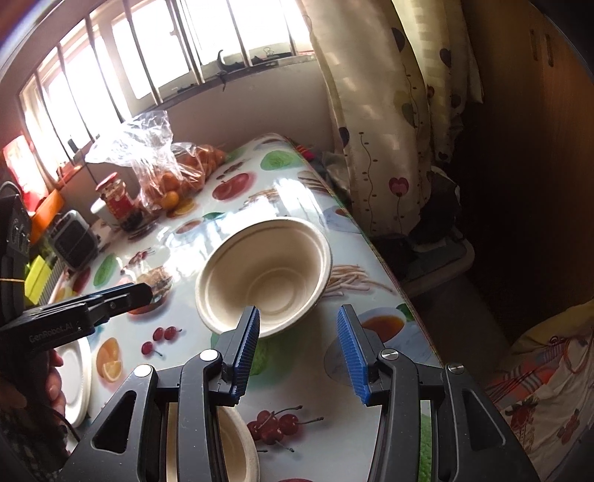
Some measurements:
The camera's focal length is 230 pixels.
Would the beige paper bowl go between two walls 5 centimeters apart?
[A] No [B] Yes
A

Depth estimate for the beige paper bowl, please.
[A] 25.1 centimeters [B] 6.5 centimeters [C] 12.8 centimeters [D] 3.3 centimeters
A

